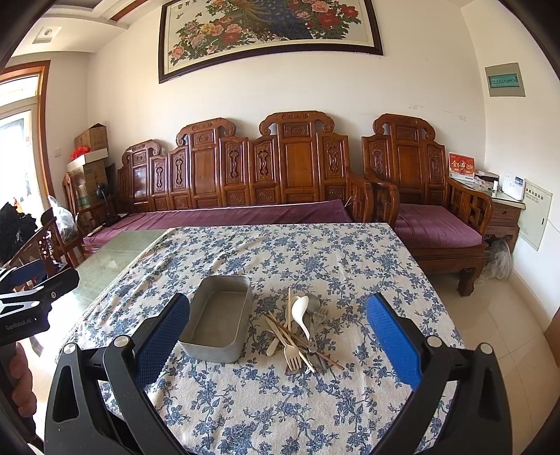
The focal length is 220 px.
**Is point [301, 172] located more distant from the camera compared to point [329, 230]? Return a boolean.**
True

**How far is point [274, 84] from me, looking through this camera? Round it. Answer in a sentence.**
The photo places point [274, 84] at a depth of 1.3 m.

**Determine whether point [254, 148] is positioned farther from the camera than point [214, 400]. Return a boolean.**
True

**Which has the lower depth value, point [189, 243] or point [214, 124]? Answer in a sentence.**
For point [189, 243] versus point [214, 124], closer to the camera is point [189, 243].

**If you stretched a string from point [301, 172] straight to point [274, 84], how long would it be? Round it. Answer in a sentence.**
The real-world distance between point [301, 172] and point [274, 84] is approximately 0.7 m.

